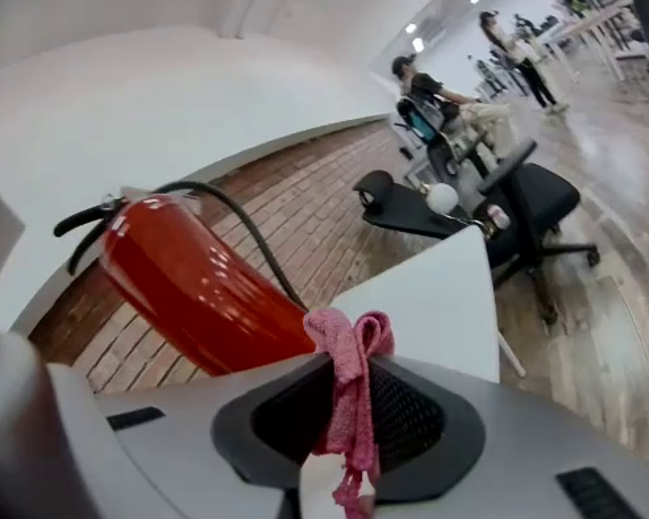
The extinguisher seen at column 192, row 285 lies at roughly 16.4 cm from the camera.
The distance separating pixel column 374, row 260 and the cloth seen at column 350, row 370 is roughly 100.9 cm.
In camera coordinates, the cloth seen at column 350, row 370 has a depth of 9.5 cm.
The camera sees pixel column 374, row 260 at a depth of 106.8 cm.
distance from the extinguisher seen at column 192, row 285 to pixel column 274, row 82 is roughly 160.1 cm
